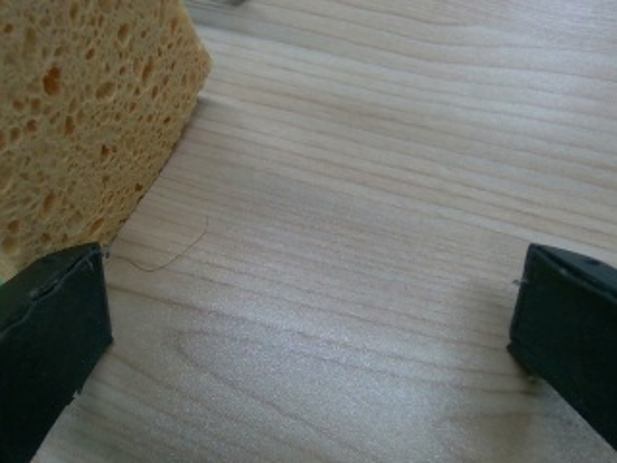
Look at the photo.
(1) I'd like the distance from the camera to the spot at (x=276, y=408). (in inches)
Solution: It's roughly 3.5 in from the lens.
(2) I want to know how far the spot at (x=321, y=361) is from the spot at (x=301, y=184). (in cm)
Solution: Somewhere around 4.7 cm.
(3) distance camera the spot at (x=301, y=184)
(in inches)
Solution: 4.5 in, roughly.
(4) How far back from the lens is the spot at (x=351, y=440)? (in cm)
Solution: About 8.7 cm from the camera.
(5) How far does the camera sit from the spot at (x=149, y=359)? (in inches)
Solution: Its depth is about 3.6 in.
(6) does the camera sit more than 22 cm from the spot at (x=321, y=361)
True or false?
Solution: false
